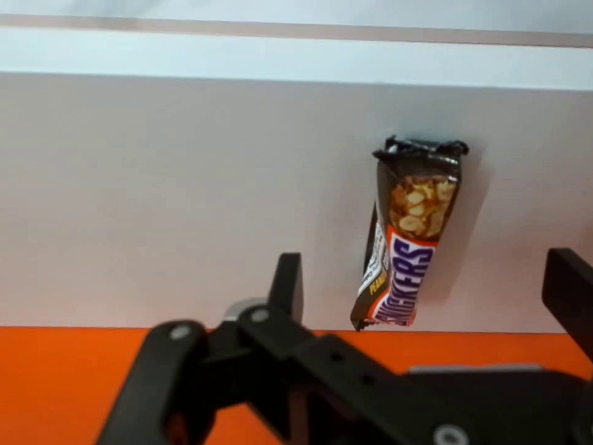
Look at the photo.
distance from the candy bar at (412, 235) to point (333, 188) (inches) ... 1.5
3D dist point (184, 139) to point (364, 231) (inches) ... 3.5
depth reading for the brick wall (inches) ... brick wall not found
